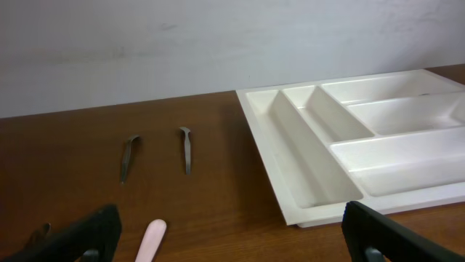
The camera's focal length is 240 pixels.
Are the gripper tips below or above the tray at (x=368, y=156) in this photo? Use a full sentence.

In the photo, the gripper tips are below the tray at (x=368, y=156).

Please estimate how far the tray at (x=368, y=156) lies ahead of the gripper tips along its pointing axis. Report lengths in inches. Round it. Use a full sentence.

Looking down the gripper's axis, the fingertips are behind the tray at (x=368, y=156) by 9 inches.

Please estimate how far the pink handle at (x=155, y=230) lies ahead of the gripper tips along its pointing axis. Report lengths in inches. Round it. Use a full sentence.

Looking down the gripper's axis, the fingertips are behind the pink handle at (x=155, y=230) by 5 inches.

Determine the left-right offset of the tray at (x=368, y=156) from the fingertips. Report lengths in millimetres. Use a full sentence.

Measured left/right from the fingertips, the tray at (x=368, y=156) sits 195 millimetres right.

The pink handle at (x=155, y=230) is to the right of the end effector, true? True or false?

False

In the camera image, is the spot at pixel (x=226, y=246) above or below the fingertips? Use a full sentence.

In the camera image, the spot at pixel (x=226, y=246) is below the fingertips.

